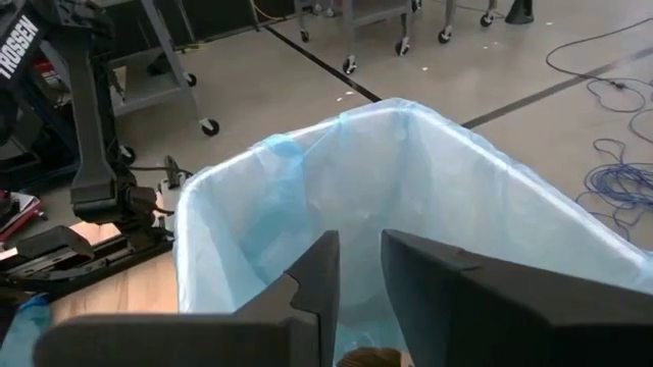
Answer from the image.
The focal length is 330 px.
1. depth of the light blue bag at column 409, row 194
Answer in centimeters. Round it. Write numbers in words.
Twenty-six centimetres.
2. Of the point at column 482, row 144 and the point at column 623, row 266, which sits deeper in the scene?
The point at column 482, row 144.
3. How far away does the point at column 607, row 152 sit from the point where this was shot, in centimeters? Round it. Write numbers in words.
One hundred seventy-three centimetres.
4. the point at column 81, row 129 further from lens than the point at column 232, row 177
Yep.
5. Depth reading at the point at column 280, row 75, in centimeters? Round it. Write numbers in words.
Three hundred eleven centimetres.
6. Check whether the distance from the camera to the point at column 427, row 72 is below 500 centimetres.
Yep.
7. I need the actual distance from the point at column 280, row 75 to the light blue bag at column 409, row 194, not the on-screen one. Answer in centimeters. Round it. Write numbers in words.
Three hundred eight centimetres.
